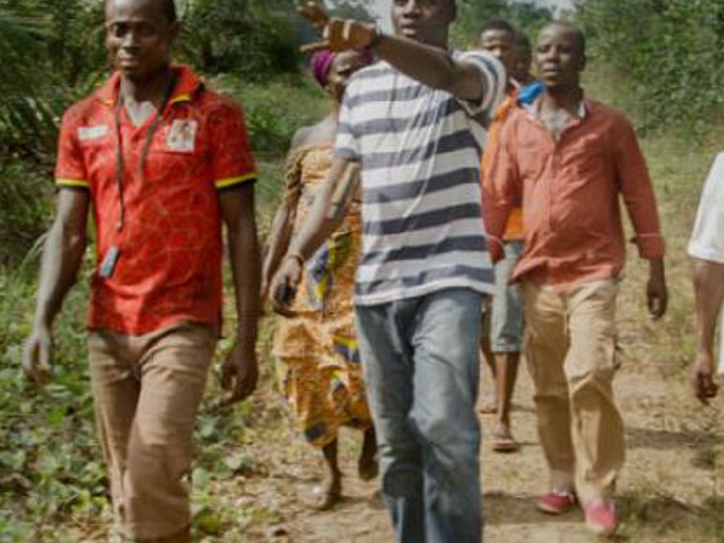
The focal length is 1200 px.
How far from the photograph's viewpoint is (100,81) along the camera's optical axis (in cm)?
1031

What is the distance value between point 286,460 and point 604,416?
1.85 m

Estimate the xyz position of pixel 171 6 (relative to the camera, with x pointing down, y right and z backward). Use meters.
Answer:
(-0.81, -0.58, -3.71)

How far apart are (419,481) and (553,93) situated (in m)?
2.04

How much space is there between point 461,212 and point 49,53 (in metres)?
6.82

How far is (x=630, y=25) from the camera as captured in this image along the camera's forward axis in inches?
1077

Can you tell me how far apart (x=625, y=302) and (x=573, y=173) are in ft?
16.3

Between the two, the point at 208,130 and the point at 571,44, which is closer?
the point at 208,130

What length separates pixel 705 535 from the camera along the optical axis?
480 cm

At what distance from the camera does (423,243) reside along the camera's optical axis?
12.2 ft

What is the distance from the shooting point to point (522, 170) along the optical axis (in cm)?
532

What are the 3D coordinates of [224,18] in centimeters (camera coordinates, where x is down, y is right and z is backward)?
(-315, -171, -1508)

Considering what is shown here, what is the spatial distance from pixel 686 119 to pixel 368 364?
1654 centimetres

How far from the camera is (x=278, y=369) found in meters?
5.24

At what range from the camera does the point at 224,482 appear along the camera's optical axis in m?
5.70

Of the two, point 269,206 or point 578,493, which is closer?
point 578,493

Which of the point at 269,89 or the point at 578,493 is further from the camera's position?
the point at 269,89

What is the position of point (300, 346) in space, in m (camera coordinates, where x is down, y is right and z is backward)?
(0.32, -0.25, -5.13)

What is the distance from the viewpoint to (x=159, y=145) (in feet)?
11.8

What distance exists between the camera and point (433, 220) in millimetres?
3701

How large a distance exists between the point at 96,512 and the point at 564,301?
7.02 ft

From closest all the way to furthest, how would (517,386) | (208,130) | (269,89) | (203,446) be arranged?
(208,130) < (203,446) < (517,386) < (269,89)

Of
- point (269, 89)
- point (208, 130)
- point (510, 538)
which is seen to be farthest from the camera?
point (269, 89)
